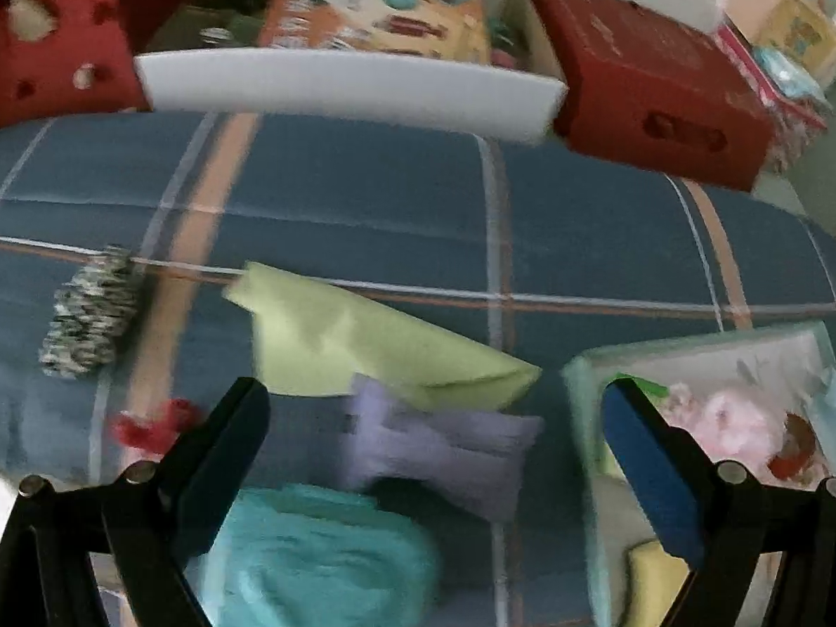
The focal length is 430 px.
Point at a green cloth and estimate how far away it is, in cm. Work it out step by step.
Location: (319, 334)
Edge pixels: (254, 324), (513, 400)
Size in pixels = sqrt((513 - 254)**2 + (400 - 324)**2) = 270 px
True size ~ 15.6 cm
Distance = focal length * true size / size in pixels = 430 * 15.6 / 270 = 24.8 cm
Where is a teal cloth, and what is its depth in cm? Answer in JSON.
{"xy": [319, 585], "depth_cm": 11.1}
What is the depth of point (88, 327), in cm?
18.9
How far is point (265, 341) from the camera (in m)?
0.231
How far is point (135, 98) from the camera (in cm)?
34.2
